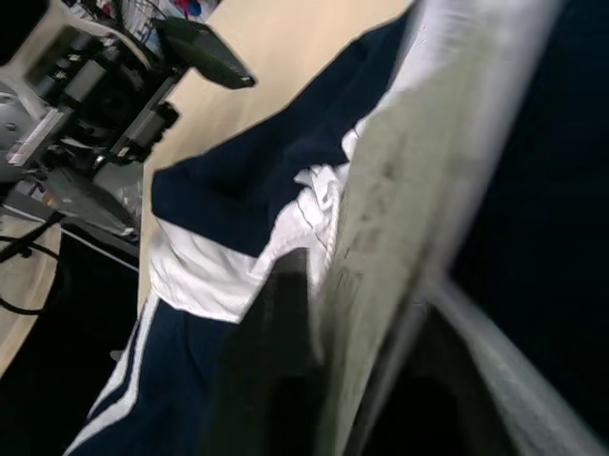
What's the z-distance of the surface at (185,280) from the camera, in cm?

Approximately 15.8 centimetres

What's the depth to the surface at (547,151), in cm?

Approximately 11.4 centimetres

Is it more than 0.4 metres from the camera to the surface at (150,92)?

Nope

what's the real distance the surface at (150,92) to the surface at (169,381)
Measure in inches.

Approximately 5.5 inches

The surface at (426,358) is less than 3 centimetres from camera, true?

Nope

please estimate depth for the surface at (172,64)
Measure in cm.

Approximately 19.3 centimetres

